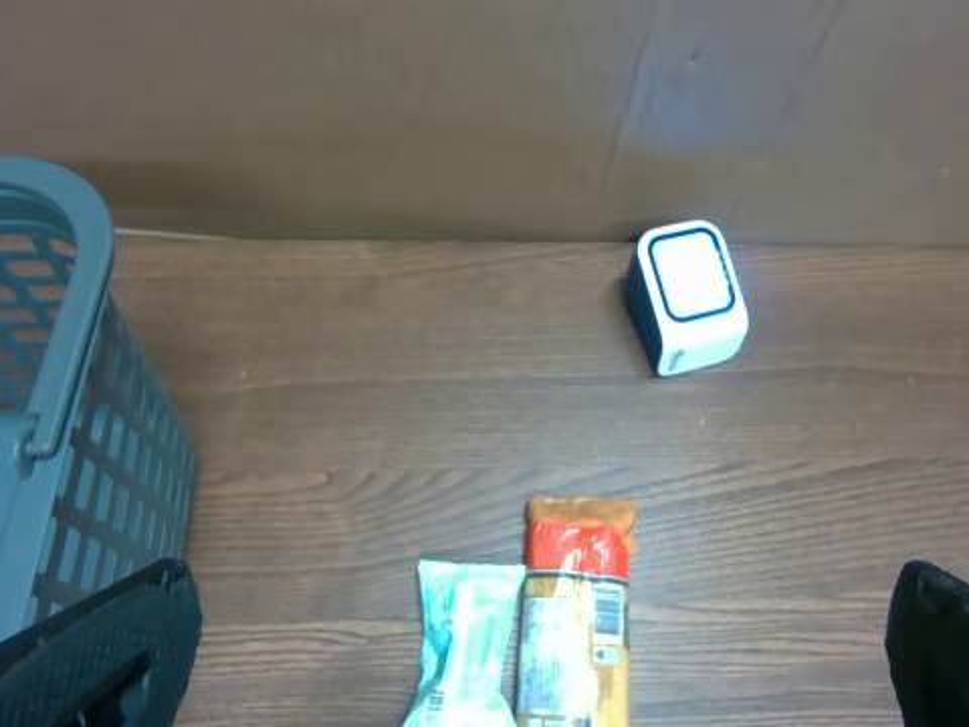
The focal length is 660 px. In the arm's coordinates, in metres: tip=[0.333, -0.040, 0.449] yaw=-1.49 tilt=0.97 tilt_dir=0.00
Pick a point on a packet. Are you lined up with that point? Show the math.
Packet: pixel (576, 639)
Going straight down, the gripper lands at: (464, 705)
Gap right in the image ≈ 0.082 m
Gap up in the image ≈ 0.046 m
Image right, in the arm's axes = (cos(yaw), sin(yaw)) = (cos(-1.49), sin(-1.49)) = (0.081, -0.997)
Image up, in the arm's axes = (-sin(yaw), cos(yaw)) = (0.997, 0.081)
Move = gap right · image right + gap up · image up = 0.082 · (0.081, -0.997) + 0.046 · (0.997, 0.081) = (0.053, -0.078) m
New position = tip + move = (0.333, -0.040) + (0.053, -0.078) = (0.386, -0.118) m
Distance to move = √(0.053² + (-0.078)²) = 0.094 m
Lined up (within 0.02 m)? 0.094 ≥ 0.02, so no
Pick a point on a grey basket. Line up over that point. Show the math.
Grey basket: pixel (41, 463)
Going straight down, the gripper lands at: (464, 705)
Gap right in the image ≈ -0.205 m
Gap up in the image ≈ 0.088 m
Image right, in the arm's axes = (cos(yaw), sin(yaw)) = (cos(-1.49), sin(-1.49)) = (0.081, -0.997)
Image up, in the arm's axes = (-sin(yaw), cos(yaw)) = (0.997, 0.081)
Move = gap right · image right + gap up · image up = -0.205 · (0.081, -0.997) + 0.088 · (0.997, 0.081) = (0.071, 0.212) m
New position = tip + move = (0.333, -0.040) + (0.071, 0.212) = (0.404, 0.172) m
Distance to move = √(0.071² + 0.212²) = 0.224 m
Lined up before the move (within 0.02 m)? 0.224 ≥ 0.02, so no
